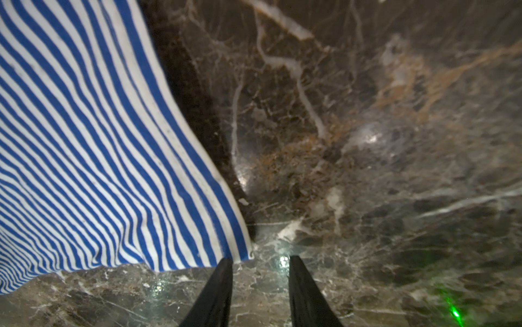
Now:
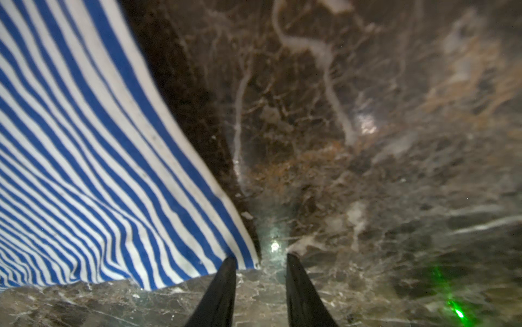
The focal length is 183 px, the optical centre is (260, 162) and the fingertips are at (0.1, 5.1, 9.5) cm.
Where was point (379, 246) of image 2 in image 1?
[358, 230]
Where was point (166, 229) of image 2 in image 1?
[174, 213]
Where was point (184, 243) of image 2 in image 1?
[187, 227]
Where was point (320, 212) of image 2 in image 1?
[304, 198]
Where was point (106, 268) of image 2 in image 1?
[123, 251]
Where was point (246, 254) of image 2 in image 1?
[241, 242]
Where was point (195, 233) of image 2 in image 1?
[196, 219]
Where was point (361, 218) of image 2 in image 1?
[339, 203]
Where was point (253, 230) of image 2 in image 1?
[249, 215]
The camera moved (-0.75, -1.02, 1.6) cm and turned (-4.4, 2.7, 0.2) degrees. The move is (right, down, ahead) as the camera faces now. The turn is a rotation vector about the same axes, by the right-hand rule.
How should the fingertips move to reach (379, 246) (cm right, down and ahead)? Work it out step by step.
In image 1: (358, 230)
Lens distortion: small
Corrected for the turn = (358, 230) rotated by (4.4, -2.7, -0.2) degrees = (345, 213)
Disparity in x = 345 - 379 = -34 px
Pixels from centre = 345 - 260 = 85 px
Depth = (focal length × move right - pixels from centre × move ahead) / disparity = (183 × (-0.75) - 85 × 1.6) / (-34) = (-137.25 - 136) / (-34) = -273.25 / (-34) = 8.0 cm
Right of the camera ≈ 5.2 cm
Down from the camera ≈ 3.4 cm
From the fingertips = (right, down, depth) - fingertips = (5.2, 3.4, 8.0) - (0.1, 5.1, 9.5) = (5.1, -1.7, -1.5) cm
Would the fingertips close on that exact spot? no
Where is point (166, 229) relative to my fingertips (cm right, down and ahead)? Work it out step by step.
In image 1: (174, 213)
Lens distortion: small
Corrected for the turn = (174, 213) rotated by (4.4, -2.7, -0.2) degrees = (165, 199)
Disparity in y = 199 - 229 = -30 px
Pixels from centre = 199 - 162 = 37 px
Depth = (focal length × move down - pixels from centre × move ahead) / disparity = (183 × (-1.02) - 37 × 1.6) / (-30) = (-186.66 - 59.2) / (-30) = -245.86 / (-30) = 8.2 cm
Right of the camera ≈ -4.2 cm
Down from the camera ≈ 2.8 cm
From the fingertips = (right, down, depth) - fingertips = (-4.2, 2.8, 8.2) - (0.1, 5.1, 9.5) = (-4.3, -2.3, -1.3) cm
Would the fingertips close on that exact spot? no
